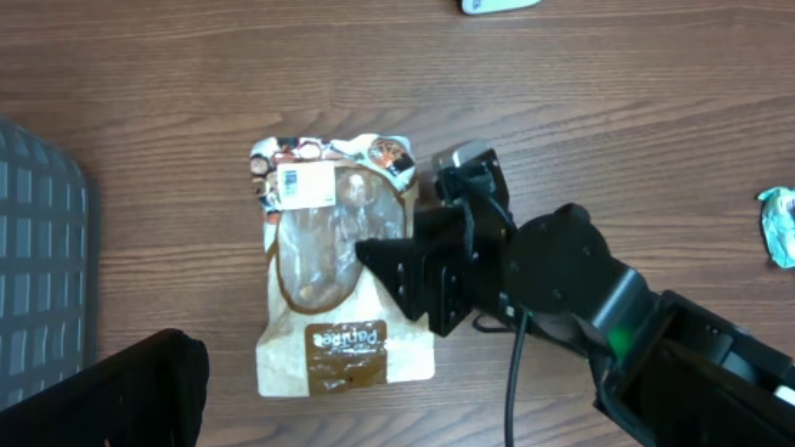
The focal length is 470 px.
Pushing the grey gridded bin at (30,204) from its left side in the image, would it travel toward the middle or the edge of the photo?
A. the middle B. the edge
A
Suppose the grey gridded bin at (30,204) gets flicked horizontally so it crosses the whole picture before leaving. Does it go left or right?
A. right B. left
A
